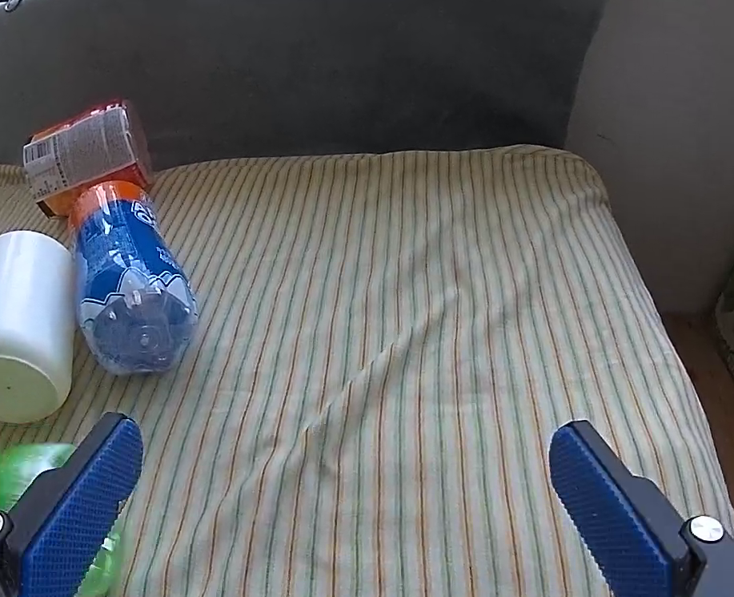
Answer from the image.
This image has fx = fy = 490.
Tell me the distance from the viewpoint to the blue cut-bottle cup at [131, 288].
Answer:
It's 219mm away.
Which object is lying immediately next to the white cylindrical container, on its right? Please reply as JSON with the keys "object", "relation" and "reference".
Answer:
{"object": "clear bottle with a blue label", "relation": "next to", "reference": "white cylindrical container"}
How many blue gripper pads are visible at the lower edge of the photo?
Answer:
Two.
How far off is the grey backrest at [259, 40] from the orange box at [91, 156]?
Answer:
About 178mm, straight-line.
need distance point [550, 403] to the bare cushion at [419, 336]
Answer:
It comes to 80mm.
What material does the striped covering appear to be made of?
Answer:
Woven fabric.
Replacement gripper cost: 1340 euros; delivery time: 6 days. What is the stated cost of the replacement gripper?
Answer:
The replacement gripper costs 1340 euros.
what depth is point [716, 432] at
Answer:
Roughly 470mm from the viewpoint.
